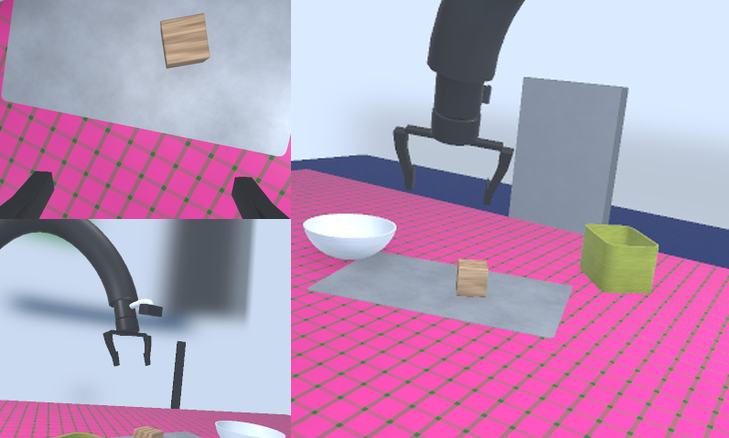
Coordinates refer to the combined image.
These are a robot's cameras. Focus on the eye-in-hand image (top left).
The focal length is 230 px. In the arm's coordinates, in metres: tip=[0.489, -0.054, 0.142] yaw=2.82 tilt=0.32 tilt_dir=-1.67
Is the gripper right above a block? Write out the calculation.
Block: pixel (184, 40)
Going straight down, the gripper lands at: (154, 130)
Error right in the image: about 0.028 m
Error up in the image: about 0.095 m
Image right, in the arm's axes = (cos(yaw), sin(yaw)) = (cos(2.82), sin(2.82)) = (-0.949, 0.316)
Image up, in the arm's axes = (-sin(yaw), cos(yaw)) = (-0.316, -0.949)
Move = error right * image right + error up * image up = 0.028 * (-0.949, 0.316) + 0.095 * (-0.316, -0.949) = (-0.057, -0.081) m
Goal = tip + move = (0.489, -0.054) + (-0.057, -0.081) = (0.432, -0.135) m
Length of the move = sqrt((-0.057)^2 + (-0.081)^2) = 0.099 m
Lined up (within 0.02 m)? 0.099 >= 0.02, so no
